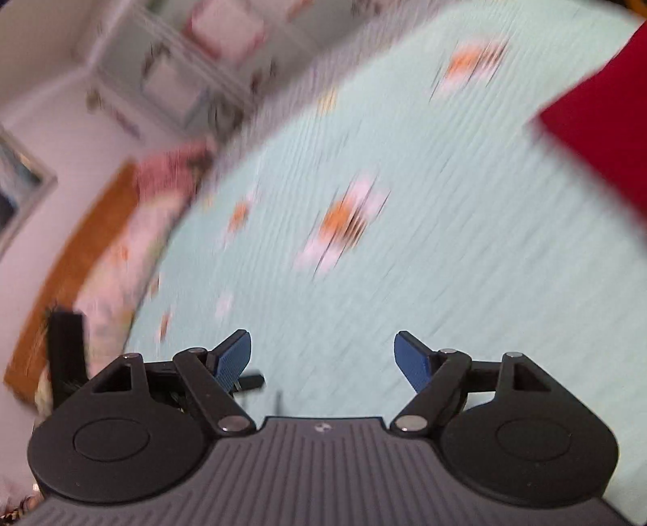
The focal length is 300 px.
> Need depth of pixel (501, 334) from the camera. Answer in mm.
139 millimeters
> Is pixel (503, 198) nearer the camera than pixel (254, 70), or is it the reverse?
pixel (503, 198)
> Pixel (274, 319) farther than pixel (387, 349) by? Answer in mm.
113 millimeters
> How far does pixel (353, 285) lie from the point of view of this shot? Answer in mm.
245 millimeters
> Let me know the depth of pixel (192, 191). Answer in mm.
1405 millimeters
